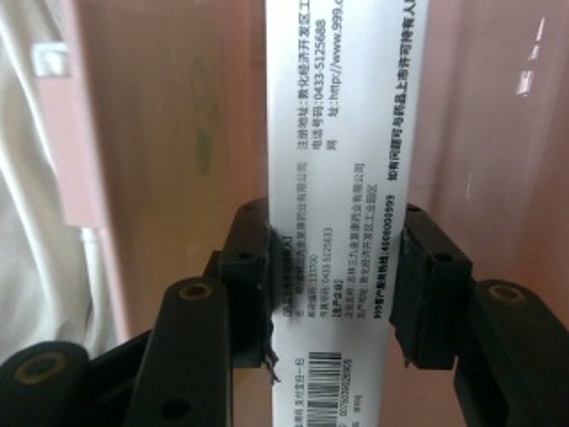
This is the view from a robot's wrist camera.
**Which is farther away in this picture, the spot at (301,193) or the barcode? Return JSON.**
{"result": "barcode"}

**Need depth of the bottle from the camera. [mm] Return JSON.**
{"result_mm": null}

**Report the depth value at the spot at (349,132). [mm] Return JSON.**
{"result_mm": 78}

